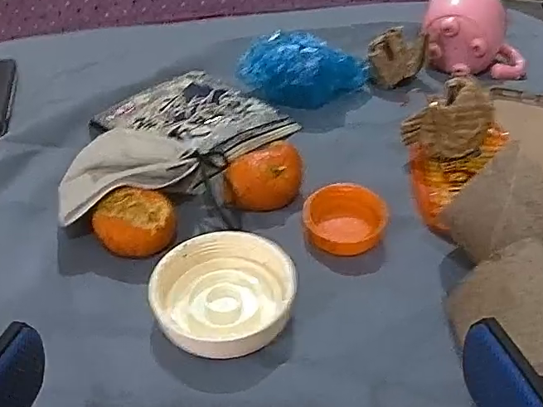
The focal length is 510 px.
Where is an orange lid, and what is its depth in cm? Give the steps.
Pixel: (344, 218)
Endpoints: (303, 220), (388, 220)
Apparent size = 388 - 303 = 85 px
Physical size: about 4.4 cm
Depth = focal length * physical size / apparent size = 510 * 4.4 / 85 = 26.4 cm
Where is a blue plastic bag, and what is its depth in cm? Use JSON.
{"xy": [303, 69], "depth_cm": 35.5}
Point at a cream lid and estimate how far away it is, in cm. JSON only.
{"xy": [222, 295], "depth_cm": 22.1}
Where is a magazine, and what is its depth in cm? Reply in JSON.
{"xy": [197, 113], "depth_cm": 33.9}
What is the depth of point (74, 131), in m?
0.358
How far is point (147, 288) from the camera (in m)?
0.236
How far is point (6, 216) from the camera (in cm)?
28.4
